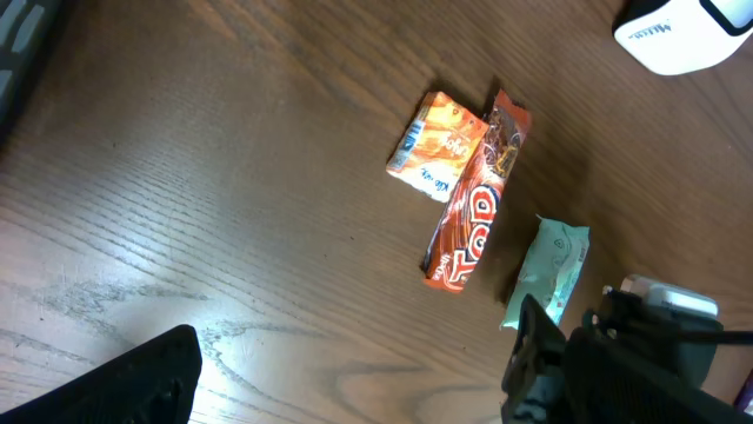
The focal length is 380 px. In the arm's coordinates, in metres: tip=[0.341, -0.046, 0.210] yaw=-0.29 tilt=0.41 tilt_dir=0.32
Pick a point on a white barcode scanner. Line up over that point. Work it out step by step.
White barcode scanner: at (680, 34)
Going straight down, the gripper lands at: (282, 196)
Error right in the image: about 0.327 m
Error up in the image: about 0.133 m
Image right, in the arm's axes = (cos(yaw), sin(yaw)) = (cos(-0.29), sin(-0.29)) = (0.958, -0.286)
Image up, in the arm's axes = (-sin(yaw), cos(yaw)) = (0.286, 0.958)
Move = error right * image right + error up * image up = 0.327 * (0.958, -0.286) + 0.133 * (0.286, 0.958) = (0.351, 0.034) m
New position = tip + move = (0.341, -0.046) + (0.351, 0.034) = (0.692, -0.012) m
Length of the move = sqrt(0.351^2 + 0.034^2) = 0.353 m
Lined up already (within 0.02 m)? 0.353 >= 0.02, so no
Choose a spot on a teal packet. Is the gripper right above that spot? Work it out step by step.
Teal packet: at (555, 257)
Going straight down, the gripper lands at: (282, 196)
Error right in the image: about 0.248 m
Error up in the image: about -0.067 m
Image right, in the arm's axes = (cos(yaw), sin(yaw)) = (cos(-0.29), sin(-0.29)) = (0.958, -0.286)
Image up, in the arm's axes = (-sin(yaw), cos(yaw)) = (0.286, 0.958)
Move = error right * image right + error up * image up = 0.248 * (0.958, -0.286) + (-0.067) * (0.286, 0.958) = (0.218, -0.135) m
New position = tip + move = (0.341, -0.046) + (0.218, -0.135) = (0.559, -0.181) m
Length of the move = sqrt(0.218^2 + (-0.135)^2) = 0.256 m
Lined up (within 0.02 m)? 0.256 >= 0.02, so no
